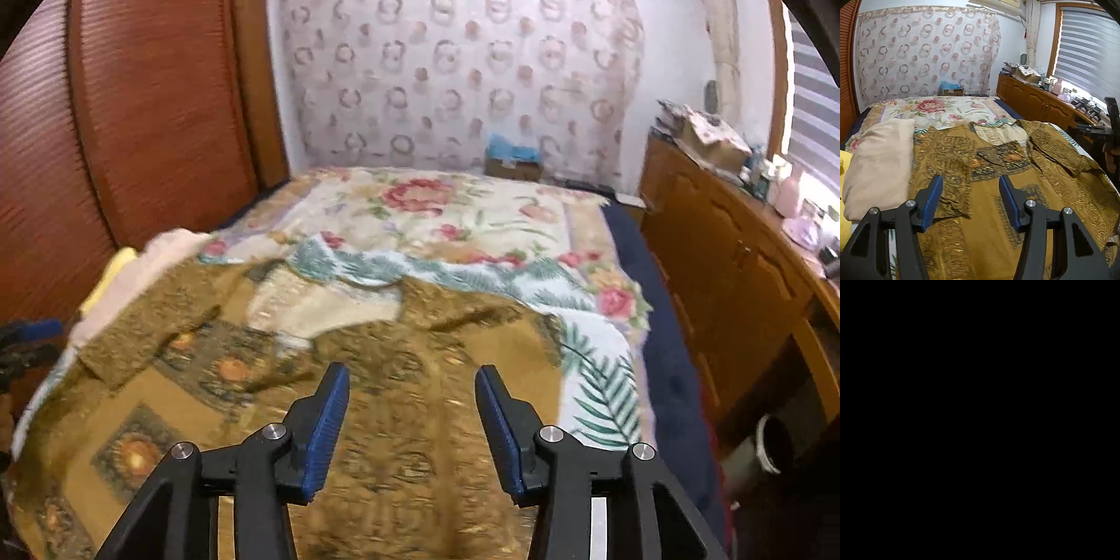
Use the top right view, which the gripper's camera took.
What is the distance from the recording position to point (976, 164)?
26.1 cm

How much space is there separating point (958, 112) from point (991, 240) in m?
1.051

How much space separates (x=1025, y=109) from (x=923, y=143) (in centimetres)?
177.0

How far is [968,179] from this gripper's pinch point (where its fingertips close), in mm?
103

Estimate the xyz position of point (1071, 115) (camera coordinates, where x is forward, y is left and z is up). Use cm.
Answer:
(114.3, -97.8, 26.6)

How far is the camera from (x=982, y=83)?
2.142m

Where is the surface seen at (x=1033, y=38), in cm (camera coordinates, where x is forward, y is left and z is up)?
(160.0, -93.3, 168.6)

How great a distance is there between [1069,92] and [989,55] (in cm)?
137.0

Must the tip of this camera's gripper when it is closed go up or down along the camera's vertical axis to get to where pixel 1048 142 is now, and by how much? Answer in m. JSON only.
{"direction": "up", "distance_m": 0.033}

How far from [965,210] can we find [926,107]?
1.117 m

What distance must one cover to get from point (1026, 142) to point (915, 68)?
76.24 inches

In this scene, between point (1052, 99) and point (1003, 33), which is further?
point (1003, 33)

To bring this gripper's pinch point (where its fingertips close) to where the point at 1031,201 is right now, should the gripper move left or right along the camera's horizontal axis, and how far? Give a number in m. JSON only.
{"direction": "right", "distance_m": 0.043}

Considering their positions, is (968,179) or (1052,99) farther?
(1052,99)

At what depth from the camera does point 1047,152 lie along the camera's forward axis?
0.327 metres

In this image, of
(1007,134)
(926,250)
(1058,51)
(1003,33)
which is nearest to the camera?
(926,250)

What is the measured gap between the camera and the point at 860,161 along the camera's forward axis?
181 millimetres

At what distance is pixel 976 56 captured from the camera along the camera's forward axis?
182.4 centimetres

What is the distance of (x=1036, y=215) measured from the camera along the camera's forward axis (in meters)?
0.064

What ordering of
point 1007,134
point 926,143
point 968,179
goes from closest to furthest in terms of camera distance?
point 968,179, point 926,143, point 1007,134

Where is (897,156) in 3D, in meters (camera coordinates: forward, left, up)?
(0.218, 0.157, -0.031)

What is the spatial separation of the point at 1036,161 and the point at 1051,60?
2060 millimetres

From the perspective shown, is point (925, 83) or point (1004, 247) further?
point (925, 83)

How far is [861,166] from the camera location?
0.569ft

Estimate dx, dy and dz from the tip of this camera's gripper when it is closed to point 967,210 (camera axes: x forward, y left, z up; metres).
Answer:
(0.048, 0.009, -0.067)

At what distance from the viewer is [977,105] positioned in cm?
131.2

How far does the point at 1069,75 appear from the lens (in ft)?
4.646
